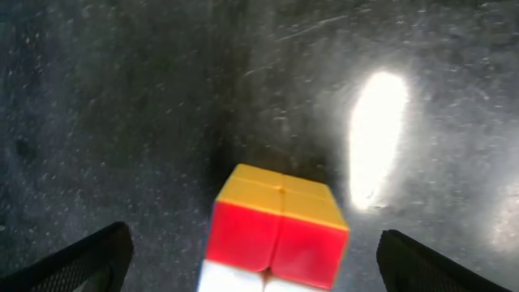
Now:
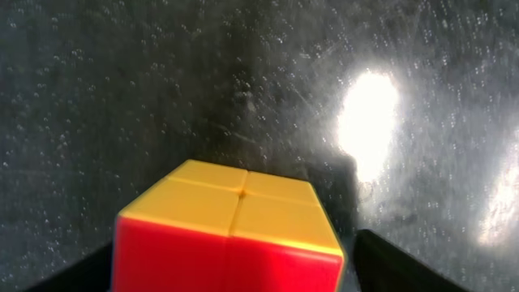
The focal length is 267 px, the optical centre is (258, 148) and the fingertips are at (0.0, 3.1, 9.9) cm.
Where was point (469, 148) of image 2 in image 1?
[446, 161]
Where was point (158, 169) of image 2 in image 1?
[214, 171]
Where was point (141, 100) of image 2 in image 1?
[205, 120]
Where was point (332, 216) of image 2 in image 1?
[341, 208]
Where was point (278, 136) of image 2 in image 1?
[304, 149]
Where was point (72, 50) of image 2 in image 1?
[157, 84]
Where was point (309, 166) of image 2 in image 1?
[325, 172]
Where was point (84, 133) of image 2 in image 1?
[161, 143]
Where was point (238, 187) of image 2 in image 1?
[278, 185]
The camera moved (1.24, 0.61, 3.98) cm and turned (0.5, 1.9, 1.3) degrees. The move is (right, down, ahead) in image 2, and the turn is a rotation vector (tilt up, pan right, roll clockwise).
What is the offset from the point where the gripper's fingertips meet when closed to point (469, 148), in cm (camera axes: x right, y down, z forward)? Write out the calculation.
Match in image 1: (446, 161)
Lens distortion: small
Without the rotation = (446, 161) rotated by (-0.5, -1.9, -1.3) degrees = (433, 159)
Shift in x = 433 − 469 = -36 px
Pixels from centre = 433 − 258 = 175 px
Depth = (focal length × move right − pixels from centre × move ahead) ÷ shift = (267 × 1.24 − 175 × 3.98) ÷ (-36) = (331.08 − 696.5) ÷ (-36) = -365.42 ÷ (-36) = 10.2 cm
Right of the camera = (x − centre x) × depth ÷ focal length = (469 − 258) × 10.2 ÷ 267 = 8.1 cm
Down from the camera = (y − centre y) × depth ÷ focal length = (148 − 148) × 10.2 ÷ 267 = 0.0 cm
From the fingertips = (right, down, depth) − fingertips = (8.1, 0.0, 10.2) − (0.0, 3.1, 9.9) = (8.1, -3.1, 0.3) cm
Would closing now pinch that exact spot? no
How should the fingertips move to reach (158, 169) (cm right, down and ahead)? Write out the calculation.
Match in image 1: (214, 171)
Lens distortion: small
Without the rotation = (214, 171) rotated by (-0.5, -1.9, -1.3) degrees = (205, 175)
Shift in x = 205 − 158 = 47 px
Pixels from centre = 205 − 258 = -53 px
Depth = (focal length × move right − pixels from centre × move ahead) ÷ shift = (267 × 1.24 − (-53) × 3.98) ÷ 47 = (331.08 − (-210.94)) ÷ 47 = 542.02 ÷ 47 = 11.5 cm
Right of the camera = (x − centre x) × depth ÷ focal length = (158 − 258) × 11.5 ÷ 267 = -4.3 cm
Down from the camera = (y − centre y) × depth ÷ focal length = (169 − 148) × 11.5 ÷ 267 = 0.9 cm
From the fingertips = (right, down, depth) − fingertips = (-4.3, 0.9, 11.5) − (0.0, 3.1, 9.9) = (-4.3, -2.2, 1.6) cm
Would closing now pinch that exact spot? no
